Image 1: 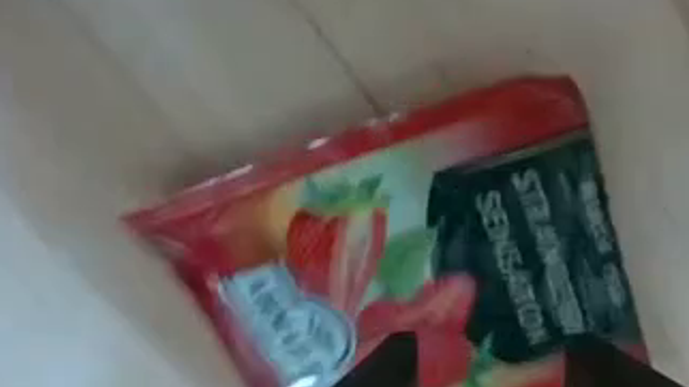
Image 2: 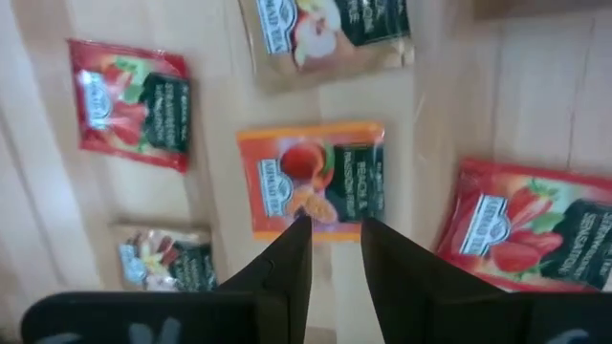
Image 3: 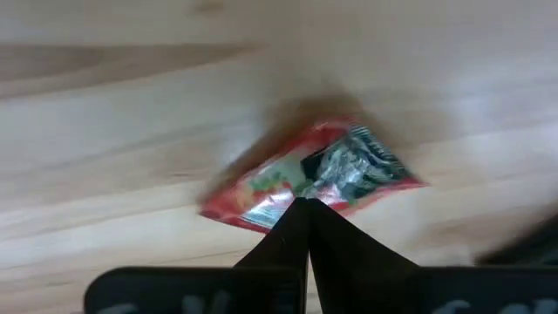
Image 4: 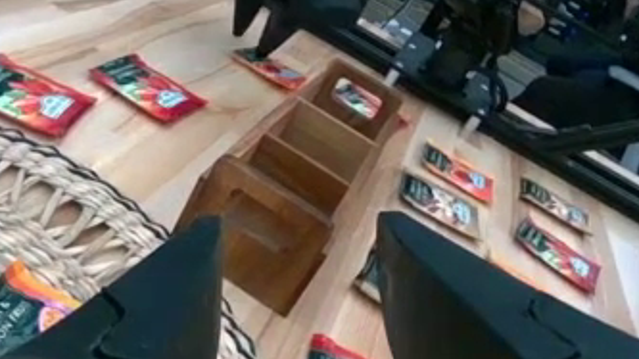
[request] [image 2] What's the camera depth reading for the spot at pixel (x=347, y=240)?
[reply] 17.1 centimetres
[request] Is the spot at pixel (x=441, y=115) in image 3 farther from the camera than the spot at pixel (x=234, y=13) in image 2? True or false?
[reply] false
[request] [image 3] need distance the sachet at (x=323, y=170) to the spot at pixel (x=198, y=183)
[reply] 4.7 centimetres
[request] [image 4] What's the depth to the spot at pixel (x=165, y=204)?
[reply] 36.9 centimetres
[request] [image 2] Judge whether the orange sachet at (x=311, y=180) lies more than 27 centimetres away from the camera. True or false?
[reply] false
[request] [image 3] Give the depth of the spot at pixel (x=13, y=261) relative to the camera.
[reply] 14.1 centimetres
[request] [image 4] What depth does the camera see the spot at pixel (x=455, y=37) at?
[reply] 72.8 centimetres
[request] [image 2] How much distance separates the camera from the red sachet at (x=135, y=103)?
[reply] 17.4 centimetres
